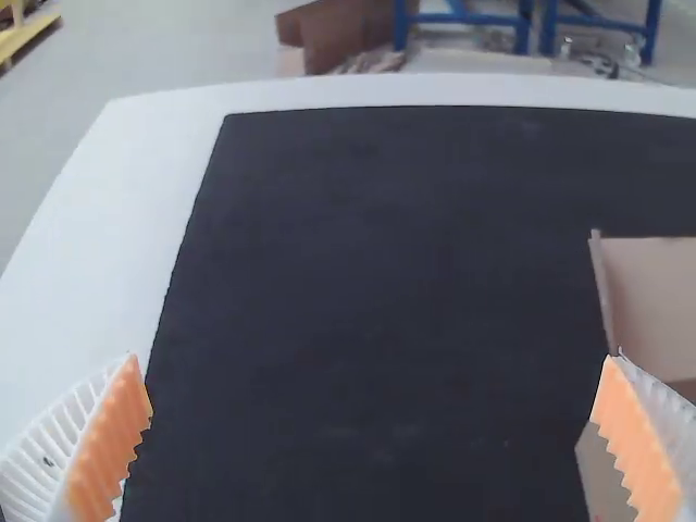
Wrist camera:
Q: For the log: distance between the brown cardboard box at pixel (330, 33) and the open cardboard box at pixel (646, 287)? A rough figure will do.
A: 259 centimetres
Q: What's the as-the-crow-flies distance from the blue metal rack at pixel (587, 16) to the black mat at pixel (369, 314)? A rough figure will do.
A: 362 centimetres
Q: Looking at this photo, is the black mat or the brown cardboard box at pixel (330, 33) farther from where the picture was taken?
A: the brown cardboard box
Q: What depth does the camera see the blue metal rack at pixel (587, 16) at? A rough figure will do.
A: 342 centimetres
